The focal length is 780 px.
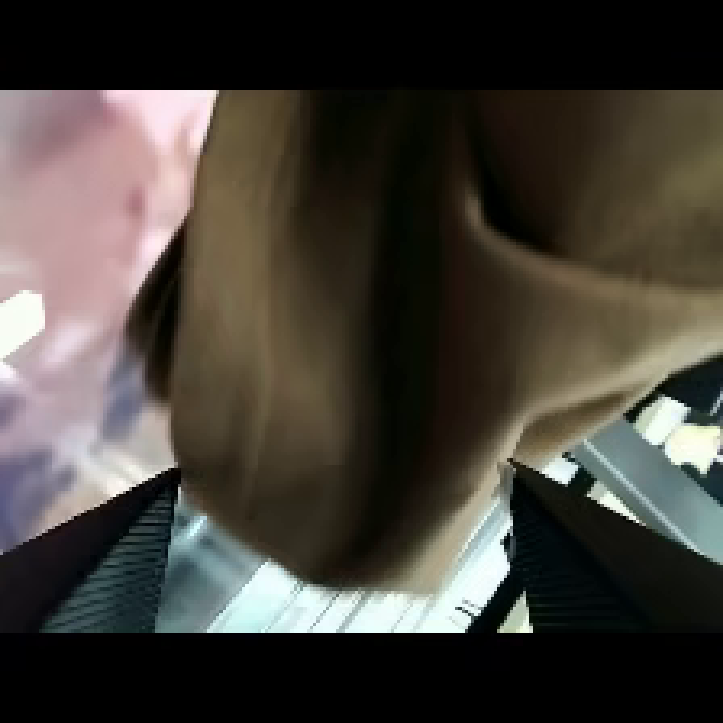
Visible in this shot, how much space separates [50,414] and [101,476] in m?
0.03

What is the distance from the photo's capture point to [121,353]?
164 millimetres

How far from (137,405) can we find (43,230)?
56 mm

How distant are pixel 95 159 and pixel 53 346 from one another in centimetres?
3.7

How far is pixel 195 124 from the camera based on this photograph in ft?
0.49

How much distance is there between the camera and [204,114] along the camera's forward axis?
0.15m

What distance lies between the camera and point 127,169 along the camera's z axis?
140 millimetres

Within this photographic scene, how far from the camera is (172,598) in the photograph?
0.741 ft

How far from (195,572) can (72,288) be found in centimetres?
11.5

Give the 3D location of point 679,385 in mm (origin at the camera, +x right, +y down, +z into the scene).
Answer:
(241, 8, 547)

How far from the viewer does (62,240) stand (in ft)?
0.45

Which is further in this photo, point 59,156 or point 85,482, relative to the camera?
point 85,482

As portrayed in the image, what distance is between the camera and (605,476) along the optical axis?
397 mm

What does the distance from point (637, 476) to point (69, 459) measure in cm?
31.3

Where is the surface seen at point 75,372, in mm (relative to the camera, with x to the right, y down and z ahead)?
(-52, 0, 155)

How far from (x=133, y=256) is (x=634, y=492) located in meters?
0.31

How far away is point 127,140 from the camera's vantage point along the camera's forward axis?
137mm

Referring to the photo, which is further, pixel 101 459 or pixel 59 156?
pixel 101 459

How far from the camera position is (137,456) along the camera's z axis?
0.615 ft

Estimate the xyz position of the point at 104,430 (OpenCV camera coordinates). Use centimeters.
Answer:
(-5.2, 1.3, 17.2)
